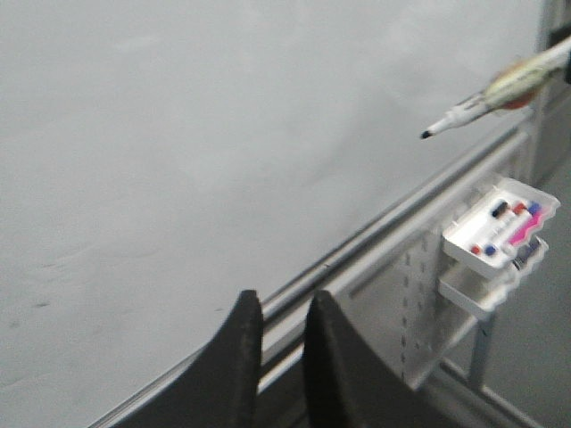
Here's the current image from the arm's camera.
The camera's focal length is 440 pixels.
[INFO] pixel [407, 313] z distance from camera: 653 mm
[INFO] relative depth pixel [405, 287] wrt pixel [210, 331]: 244 mm
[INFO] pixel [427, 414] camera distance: 65 mm
